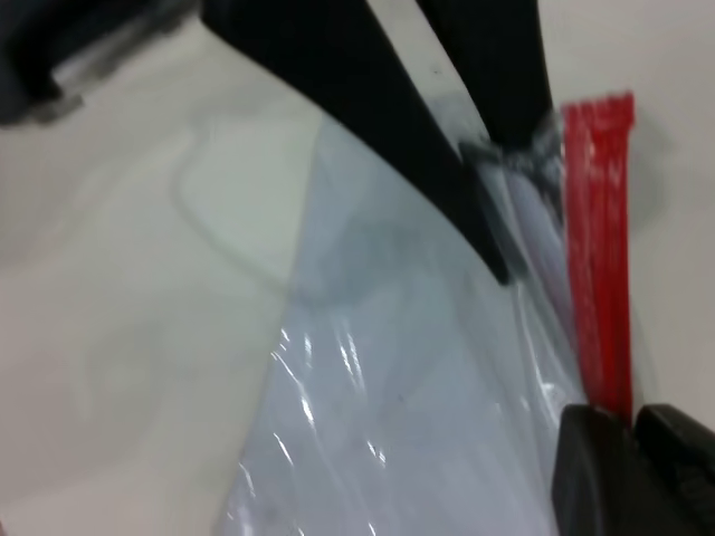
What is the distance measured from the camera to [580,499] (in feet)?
0.365

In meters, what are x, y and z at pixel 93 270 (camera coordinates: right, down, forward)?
(-0.135, -0.002, 0.358)

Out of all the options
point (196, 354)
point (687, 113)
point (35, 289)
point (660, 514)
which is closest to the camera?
point (660, 514)

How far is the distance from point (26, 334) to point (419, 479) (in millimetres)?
223

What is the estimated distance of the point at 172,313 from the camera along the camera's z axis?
335mm

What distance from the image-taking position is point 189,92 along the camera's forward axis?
37.0cm

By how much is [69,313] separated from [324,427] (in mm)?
155

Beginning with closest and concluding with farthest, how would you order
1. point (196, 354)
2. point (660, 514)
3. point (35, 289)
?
point (660, 514) → point (196, 354) → point (35, 289)

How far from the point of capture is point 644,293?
267 mm

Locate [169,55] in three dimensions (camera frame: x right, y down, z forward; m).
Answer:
(-0.101, -0.122, 0.382)

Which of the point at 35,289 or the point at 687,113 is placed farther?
the point at 35,289

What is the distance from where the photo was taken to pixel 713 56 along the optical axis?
11.16 inches

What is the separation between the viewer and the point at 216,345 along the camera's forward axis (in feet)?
1.056

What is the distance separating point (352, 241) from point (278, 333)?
54 mm

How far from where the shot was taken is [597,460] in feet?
0.343

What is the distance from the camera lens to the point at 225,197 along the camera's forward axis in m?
0.343

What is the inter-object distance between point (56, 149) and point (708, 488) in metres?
0.378

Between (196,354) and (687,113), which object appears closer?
(687,113)

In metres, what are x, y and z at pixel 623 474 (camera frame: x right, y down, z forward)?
(0.040, 0.029, 0.101)

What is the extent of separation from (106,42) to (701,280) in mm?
224

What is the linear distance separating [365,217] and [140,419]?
14.4 centimetres

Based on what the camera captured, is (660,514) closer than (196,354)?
Yes

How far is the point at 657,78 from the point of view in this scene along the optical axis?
0.946 ft
